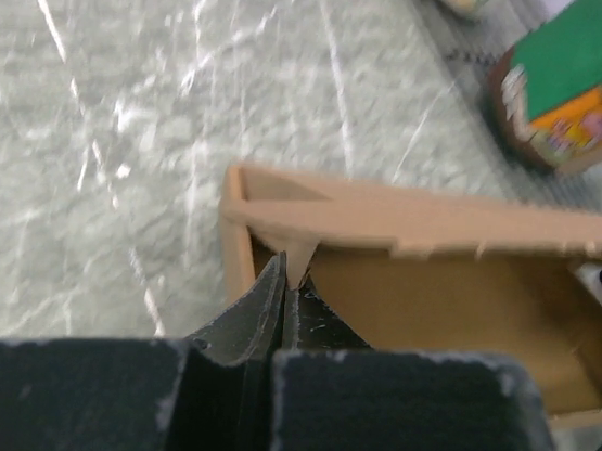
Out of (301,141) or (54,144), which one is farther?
(301,141)

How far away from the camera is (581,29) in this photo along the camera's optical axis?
29.3 cm

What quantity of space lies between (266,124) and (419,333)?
15.6cm

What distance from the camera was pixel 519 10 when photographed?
0.508m

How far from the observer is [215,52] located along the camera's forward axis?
0.281 meters

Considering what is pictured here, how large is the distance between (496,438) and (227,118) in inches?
9.92

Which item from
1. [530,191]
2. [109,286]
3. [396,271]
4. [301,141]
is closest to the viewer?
[109,286]

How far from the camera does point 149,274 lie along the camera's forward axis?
0.201 m

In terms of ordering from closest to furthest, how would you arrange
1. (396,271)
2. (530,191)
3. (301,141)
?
(396,271), (301,141), (530,191)

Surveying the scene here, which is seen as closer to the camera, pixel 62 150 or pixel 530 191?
pixel 62 150

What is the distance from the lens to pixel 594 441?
0.268 m

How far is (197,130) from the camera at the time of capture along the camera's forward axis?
24.8 cm

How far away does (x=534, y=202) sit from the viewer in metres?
0.354

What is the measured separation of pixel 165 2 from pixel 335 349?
0.285 meters

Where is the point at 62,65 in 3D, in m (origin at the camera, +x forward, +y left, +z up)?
(0.230, 0.130, 0.087)

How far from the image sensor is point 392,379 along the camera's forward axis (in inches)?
1.27

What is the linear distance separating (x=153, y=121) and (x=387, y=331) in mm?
172

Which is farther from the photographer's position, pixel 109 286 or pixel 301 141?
pixel 301 141

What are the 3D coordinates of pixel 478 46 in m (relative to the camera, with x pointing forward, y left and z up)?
(0.426, -0.182, 0.184)

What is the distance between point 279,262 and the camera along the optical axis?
5.38 inches

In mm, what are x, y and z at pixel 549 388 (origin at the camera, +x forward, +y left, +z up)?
(254, -151, -99)

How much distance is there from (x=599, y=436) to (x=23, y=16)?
0.431 metres

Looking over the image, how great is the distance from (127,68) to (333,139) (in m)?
0.135
